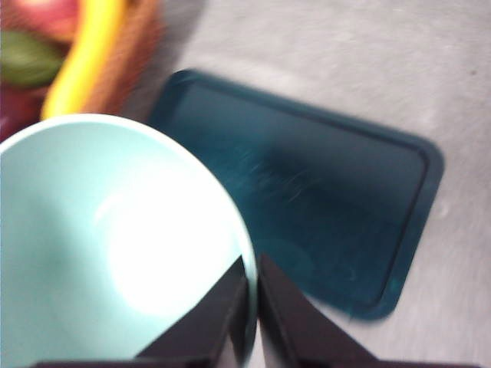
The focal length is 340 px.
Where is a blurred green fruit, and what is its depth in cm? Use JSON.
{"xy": [27, 57], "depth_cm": 33.0}
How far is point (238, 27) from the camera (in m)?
0.357
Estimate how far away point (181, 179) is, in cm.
14.3
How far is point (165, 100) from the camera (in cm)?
35.0
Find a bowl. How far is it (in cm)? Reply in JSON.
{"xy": [100, 244], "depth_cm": 16.6}
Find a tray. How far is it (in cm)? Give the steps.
Pixel: (307, 192)
Opposite edges: (258, 254), (310, 105)
Size in pixels = sqrt((310 - 258)^2 + (254 - 105)^2) = 158 px
Physical size ≈ 14.2 cm
Depth = focal length * physical size / size in pixels = 340 * 14.2 / 158 = 30.6 cm
